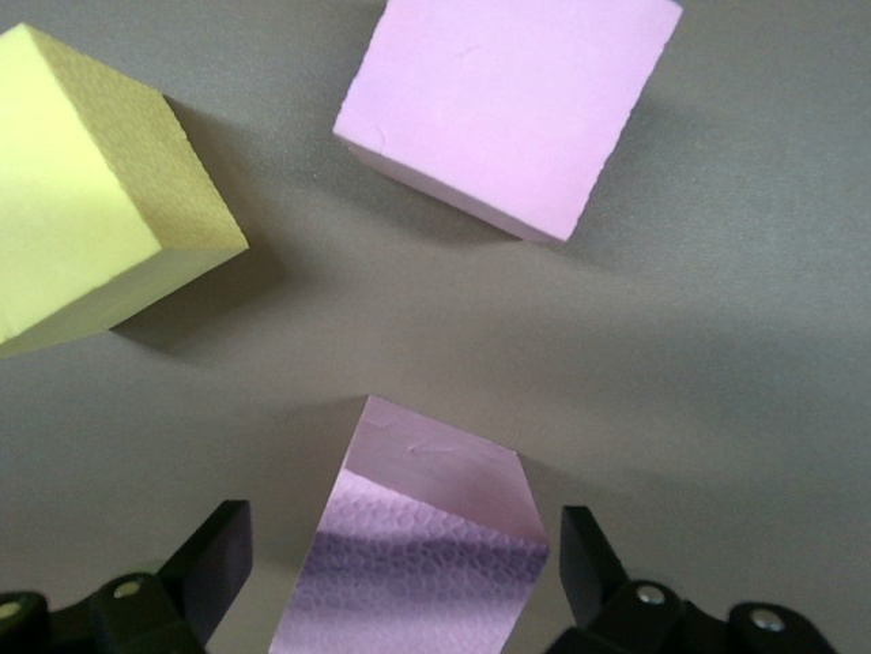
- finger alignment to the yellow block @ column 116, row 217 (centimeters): left by 6.9 and up by 9.3
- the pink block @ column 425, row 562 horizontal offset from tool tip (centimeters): right by 0.7
